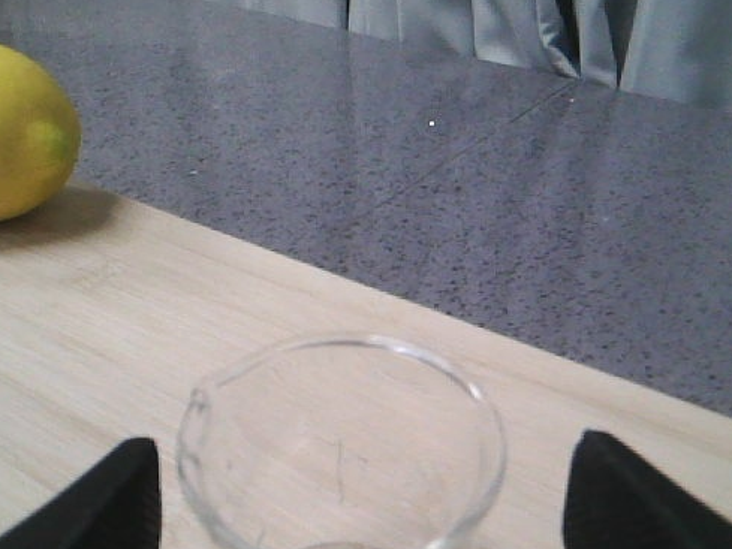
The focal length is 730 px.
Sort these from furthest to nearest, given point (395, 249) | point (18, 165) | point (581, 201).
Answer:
point (581, 201) > point (395, 249) > point (18, 165)

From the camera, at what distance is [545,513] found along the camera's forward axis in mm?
171

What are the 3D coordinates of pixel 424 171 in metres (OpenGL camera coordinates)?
(0.030, 0.053, -0.379)

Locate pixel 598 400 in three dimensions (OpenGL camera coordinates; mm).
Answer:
(65, -35, -204)

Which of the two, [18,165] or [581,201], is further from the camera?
[581,201]

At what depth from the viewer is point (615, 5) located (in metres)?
0.478

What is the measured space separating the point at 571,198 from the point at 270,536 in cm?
24.5

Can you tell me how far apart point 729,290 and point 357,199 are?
0.540ft

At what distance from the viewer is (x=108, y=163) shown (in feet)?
1.234

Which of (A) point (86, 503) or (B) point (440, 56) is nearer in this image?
(A) point (86, 503)

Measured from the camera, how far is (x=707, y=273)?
0.299 m

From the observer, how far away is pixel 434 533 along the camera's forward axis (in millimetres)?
166

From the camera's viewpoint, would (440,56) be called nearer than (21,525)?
No

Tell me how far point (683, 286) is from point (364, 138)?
19.5 cm

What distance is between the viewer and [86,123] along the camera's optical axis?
0.421 metres

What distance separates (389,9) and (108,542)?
54.1 centimetres

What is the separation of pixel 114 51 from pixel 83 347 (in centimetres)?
37.9

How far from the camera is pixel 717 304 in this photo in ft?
0.918

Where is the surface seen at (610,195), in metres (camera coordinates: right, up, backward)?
(0.119, 0.039, -0.358)

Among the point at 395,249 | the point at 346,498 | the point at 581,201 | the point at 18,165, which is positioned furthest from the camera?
the point at 581,201

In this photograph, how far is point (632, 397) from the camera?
0.205m

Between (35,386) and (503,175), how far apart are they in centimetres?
24.9

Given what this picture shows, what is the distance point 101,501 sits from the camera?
0.091 metres
